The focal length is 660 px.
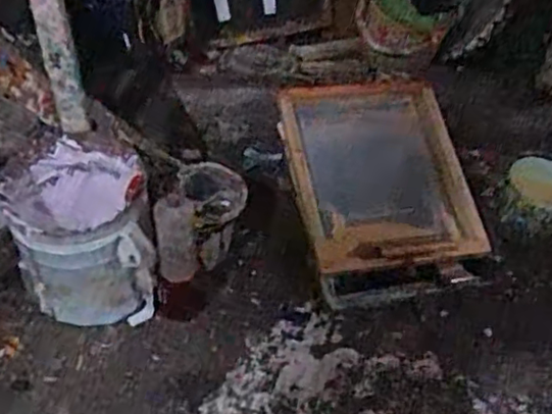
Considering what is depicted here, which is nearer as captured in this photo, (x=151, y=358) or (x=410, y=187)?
(x=151, y=358)

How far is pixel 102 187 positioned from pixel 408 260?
2.493 feet

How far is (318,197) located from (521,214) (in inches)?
20.87

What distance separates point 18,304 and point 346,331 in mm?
757

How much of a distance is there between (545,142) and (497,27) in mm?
450

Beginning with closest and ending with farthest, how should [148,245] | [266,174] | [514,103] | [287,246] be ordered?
1. [148,245]
2. [287,246]
3. [266,174]
4. [514,103]

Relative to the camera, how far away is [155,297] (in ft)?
5.080

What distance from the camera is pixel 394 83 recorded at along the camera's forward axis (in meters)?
1.831

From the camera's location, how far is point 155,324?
1.535 meters

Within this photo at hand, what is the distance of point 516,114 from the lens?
6.948 ft

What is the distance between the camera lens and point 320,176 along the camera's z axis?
5.942ft

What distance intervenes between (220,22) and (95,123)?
68.0 cm

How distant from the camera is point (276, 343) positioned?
1550mm

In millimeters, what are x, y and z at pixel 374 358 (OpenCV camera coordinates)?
(232, 355, 1541)

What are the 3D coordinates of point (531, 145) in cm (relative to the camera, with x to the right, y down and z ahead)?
(83.2, -20.1, 212.9)

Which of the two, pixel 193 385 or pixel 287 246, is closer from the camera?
pixel 193 385

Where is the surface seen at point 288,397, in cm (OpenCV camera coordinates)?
(2.7, 42.4, 147.4)

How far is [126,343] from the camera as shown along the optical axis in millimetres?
1516

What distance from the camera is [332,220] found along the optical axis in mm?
1735

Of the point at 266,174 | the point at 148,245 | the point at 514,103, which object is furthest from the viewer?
the point at 514,103

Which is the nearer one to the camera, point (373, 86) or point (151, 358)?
point (151, 358)

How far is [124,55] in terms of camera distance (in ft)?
5.803

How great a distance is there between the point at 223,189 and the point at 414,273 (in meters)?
0.518
